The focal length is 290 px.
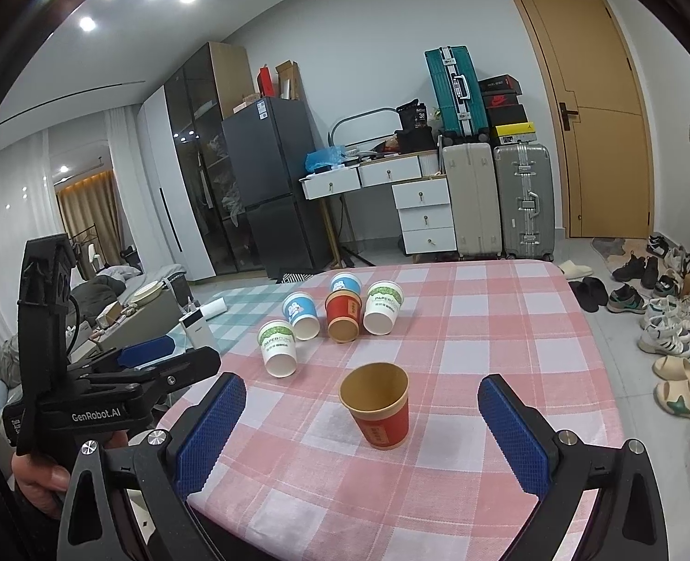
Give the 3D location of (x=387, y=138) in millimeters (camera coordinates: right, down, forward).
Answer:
(341, -1210, 2182)

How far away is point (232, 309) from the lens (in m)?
1.07

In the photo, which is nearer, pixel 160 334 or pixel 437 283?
pixel 437 283

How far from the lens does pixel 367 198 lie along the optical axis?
2.64m

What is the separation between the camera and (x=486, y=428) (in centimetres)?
30.5

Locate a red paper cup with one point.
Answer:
(378, 410)

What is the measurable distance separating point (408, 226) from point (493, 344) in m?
1.73

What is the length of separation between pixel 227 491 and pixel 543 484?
391 mm

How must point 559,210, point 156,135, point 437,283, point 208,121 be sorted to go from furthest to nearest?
1. point 156,135
2. point 208,121
3. point 559,210
4. point 437,283

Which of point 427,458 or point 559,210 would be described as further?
point 559,210

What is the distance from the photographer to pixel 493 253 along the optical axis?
1.85m

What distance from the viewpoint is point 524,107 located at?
1718mm

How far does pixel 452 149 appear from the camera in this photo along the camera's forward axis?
1.64m

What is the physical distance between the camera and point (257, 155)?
214.1 centimetres

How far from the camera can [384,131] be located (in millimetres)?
2172

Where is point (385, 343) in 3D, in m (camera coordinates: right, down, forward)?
(0.074, 0.116, 0.511)

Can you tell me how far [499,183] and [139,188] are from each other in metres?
4.07

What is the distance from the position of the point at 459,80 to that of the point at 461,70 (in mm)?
83
